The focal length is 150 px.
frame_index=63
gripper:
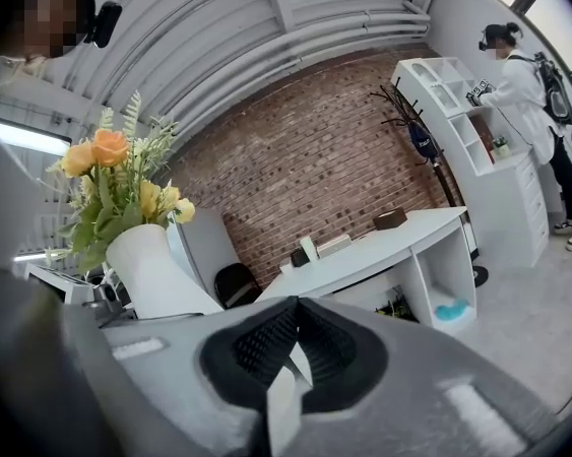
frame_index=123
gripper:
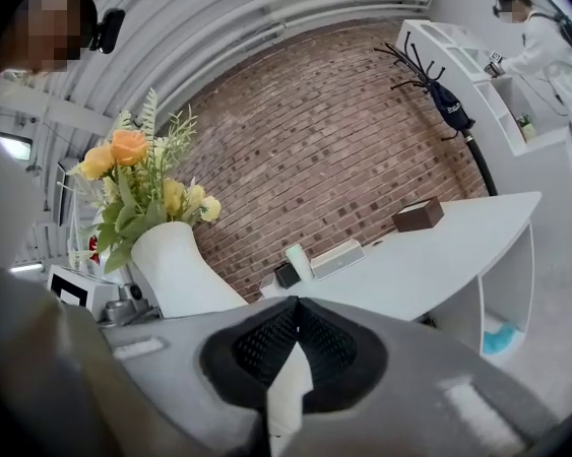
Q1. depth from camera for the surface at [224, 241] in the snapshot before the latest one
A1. 1327 mm

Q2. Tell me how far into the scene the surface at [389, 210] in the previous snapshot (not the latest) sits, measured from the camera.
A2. 1141 mm

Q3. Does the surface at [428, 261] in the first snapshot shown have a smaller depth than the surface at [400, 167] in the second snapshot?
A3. no

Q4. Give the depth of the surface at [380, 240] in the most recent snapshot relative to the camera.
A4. 762 mm

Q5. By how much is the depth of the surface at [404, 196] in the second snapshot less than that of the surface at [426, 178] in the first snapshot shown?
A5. 266 mm

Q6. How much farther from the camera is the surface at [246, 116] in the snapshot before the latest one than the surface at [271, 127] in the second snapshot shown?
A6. 480 mm

